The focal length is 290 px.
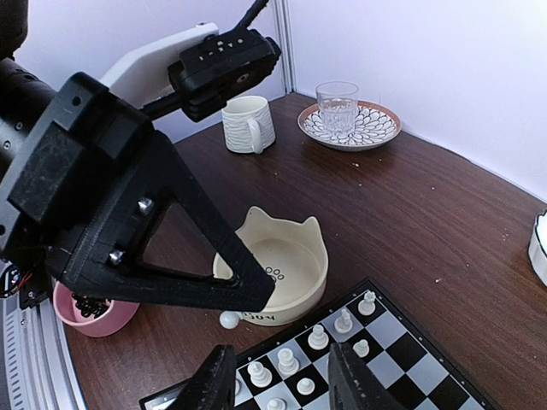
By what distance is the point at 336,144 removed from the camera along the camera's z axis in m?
0.49

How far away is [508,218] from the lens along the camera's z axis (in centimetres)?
35.6

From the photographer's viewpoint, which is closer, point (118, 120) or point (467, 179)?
point (118, 120)

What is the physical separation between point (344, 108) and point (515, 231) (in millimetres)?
367

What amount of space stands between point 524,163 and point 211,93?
55.3 cm

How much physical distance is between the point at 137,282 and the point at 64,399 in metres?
0.31

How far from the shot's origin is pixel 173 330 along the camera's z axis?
0.30 meters

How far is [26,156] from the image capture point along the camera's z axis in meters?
0.06

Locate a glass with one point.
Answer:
(339, 104)

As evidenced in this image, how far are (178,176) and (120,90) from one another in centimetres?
4.5

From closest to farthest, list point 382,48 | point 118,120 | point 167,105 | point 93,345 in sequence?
1. point 118,120
2. point 167,105
3. point 93,345
4. point 382,48

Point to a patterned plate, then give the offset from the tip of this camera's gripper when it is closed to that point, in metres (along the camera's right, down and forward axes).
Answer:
(376, 128), offset (0.201, -0.207, 0.469)

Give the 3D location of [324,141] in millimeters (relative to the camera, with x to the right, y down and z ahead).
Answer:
(82, -108, 500)

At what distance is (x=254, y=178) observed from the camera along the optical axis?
49.4 cm

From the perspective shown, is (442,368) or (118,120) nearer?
(118,120)

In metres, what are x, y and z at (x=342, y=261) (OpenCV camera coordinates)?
(0.079, 0.072, 0.345)

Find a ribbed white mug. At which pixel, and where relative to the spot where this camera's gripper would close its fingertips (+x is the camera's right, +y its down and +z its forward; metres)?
(246, 125), offset (-0.058, -0.195, 0.423)

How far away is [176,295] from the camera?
10.1 centimetres

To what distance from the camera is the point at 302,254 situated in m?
0.35

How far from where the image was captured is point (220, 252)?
0.11m
